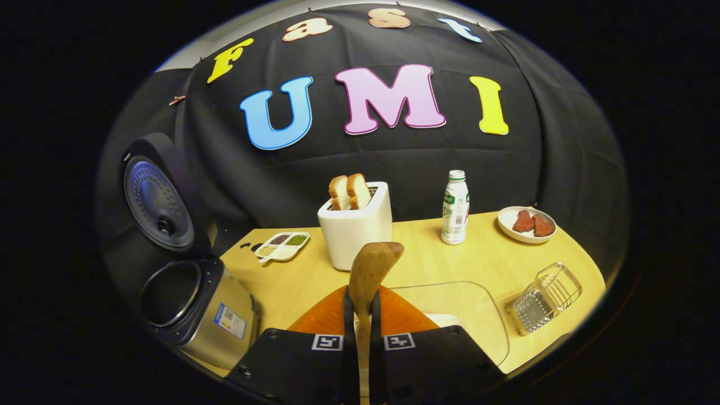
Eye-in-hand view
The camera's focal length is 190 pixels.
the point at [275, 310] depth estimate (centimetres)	28
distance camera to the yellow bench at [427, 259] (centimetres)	39
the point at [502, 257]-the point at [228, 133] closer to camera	point at [502, 257]
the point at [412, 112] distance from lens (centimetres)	53
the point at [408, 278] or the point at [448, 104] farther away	point at [448, 104]
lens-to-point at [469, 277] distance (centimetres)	30
